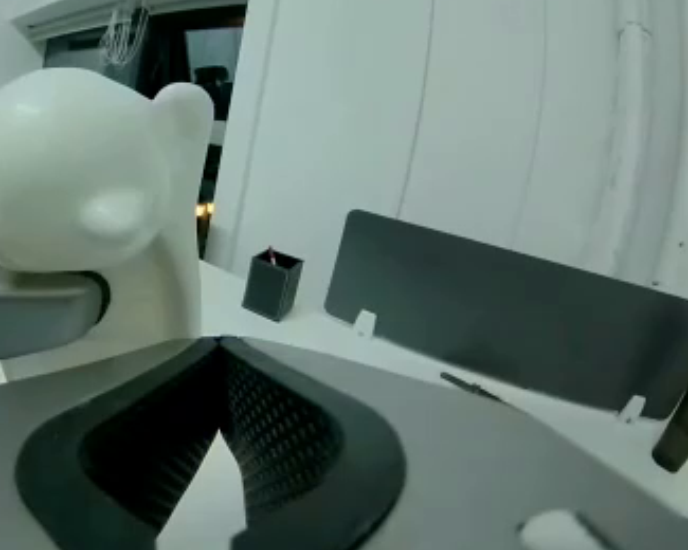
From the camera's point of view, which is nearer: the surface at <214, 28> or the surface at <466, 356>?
surface at <466, 356>

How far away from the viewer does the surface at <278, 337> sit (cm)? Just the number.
61.7

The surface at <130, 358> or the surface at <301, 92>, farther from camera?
surface at <301, 92>

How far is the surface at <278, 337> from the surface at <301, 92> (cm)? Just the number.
63.8

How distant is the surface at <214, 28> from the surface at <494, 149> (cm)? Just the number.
127.4

